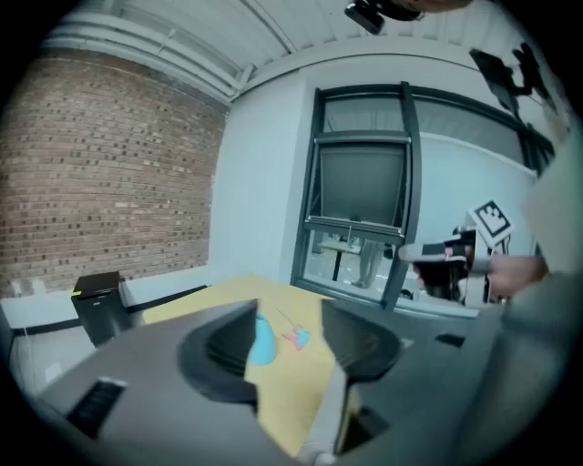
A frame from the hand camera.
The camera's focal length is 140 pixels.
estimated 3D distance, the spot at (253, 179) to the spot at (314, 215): 0.70 metres
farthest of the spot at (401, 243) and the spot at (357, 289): the spot at (357, 289)
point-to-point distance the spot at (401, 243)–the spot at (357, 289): 0.70 metres
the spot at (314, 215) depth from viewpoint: 1.40 metres
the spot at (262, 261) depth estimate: 1.20 metres
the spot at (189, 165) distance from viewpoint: 1.29 metres
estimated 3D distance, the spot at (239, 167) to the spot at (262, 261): 1.03 metres
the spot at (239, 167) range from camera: 1.36 metres
